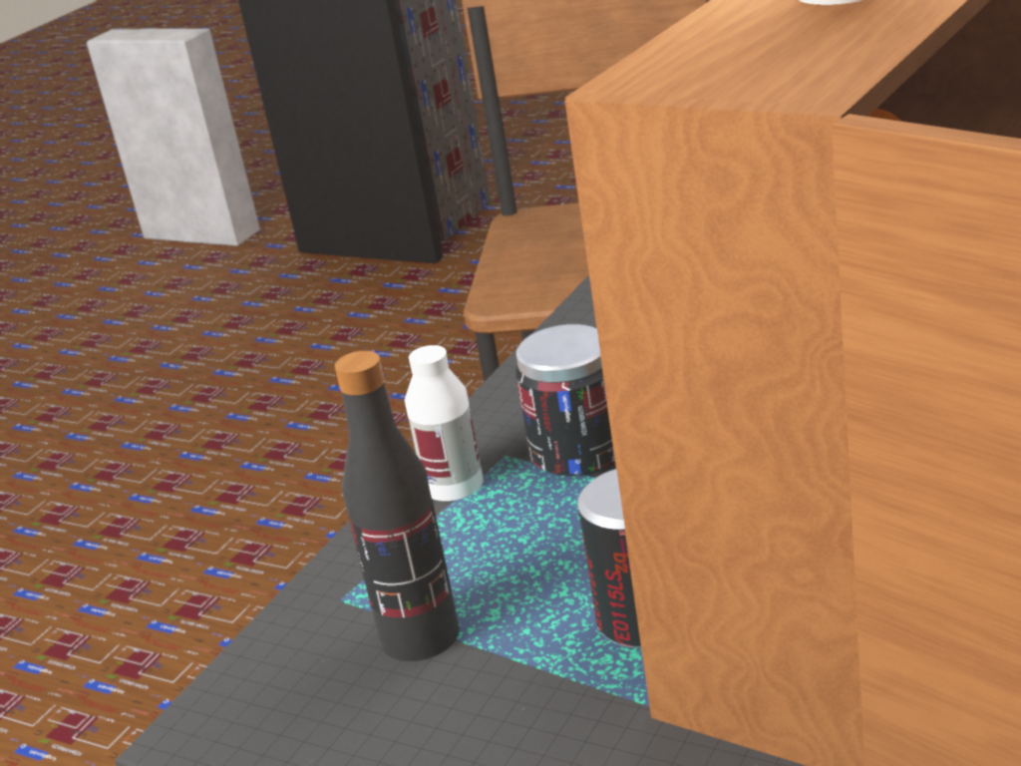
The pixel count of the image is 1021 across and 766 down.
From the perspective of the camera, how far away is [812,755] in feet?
3.014

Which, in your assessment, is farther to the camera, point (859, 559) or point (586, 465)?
point (586, 465)

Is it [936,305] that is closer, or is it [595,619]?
[936,305]

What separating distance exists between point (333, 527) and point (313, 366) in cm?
64.4

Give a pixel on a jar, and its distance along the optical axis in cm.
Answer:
[564, 400], 121.4 cm

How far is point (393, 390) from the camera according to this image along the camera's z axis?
3044 mm

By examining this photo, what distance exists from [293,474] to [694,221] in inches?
83.25

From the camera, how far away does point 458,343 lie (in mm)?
3185

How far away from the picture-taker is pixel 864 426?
766mm

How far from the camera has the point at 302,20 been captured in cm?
339.8

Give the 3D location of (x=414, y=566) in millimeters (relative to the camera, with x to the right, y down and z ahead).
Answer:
(-67, 127, 1036)

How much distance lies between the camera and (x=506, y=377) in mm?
1430

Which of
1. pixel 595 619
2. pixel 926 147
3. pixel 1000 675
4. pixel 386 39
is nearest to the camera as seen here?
pixel 926 147

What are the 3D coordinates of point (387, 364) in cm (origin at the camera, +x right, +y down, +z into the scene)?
(-26.1, -3.9, 315.0)

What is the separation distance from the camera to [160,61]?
3677 millimetres

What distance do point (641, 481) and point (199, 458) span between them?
2150 mm

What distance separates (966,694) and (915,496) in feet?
0.399

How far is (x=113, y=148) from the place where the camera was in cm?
478.0
